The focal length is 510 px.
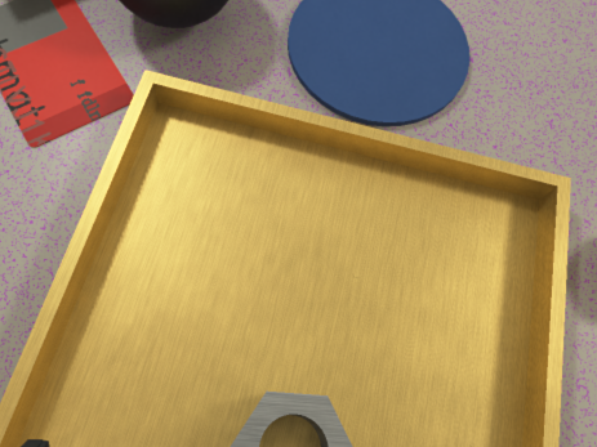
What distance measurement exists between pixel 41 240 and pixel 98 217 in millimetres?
33

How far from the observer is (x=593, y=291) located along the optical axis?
23.6cm

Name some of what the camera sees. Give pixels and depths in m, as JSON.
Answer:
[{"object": "nut", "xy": [301, 406], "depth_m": 0.184}, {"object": "card", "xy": [48, 65], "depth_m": 0.252}, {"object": "coaster", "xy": [378, 54], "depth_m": 0.269}, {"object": "tray", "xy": [295, 291], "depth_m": 0.220}]

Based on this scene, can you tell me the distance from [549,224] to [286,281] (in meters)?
0.119

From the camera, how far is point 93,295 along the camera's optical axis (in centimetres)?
21.1

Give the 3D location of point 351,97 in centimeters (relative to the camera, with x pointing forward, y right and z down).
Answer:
(25.7, 2.6, -6.3)

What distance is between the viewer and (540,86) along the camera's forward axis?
0.276 meters

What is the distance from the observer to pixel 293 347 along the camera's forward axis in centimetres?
21.1

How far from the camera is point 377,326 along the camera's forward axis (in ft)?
0.714

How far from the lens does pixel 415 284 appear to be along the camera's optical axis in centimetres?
22.6

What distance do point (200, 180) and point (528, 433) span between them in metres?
0.172

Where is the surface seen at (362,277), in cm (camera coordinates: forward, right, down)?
(22.5, 2.8, 2.4)

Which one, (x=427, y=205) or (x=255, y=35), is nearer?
(x=427, y=205)

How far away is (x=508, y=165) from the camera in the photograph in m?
0.234

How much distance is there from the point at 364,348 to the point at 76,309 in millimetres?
119

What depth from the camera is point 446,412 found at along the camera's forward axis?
0.681ft
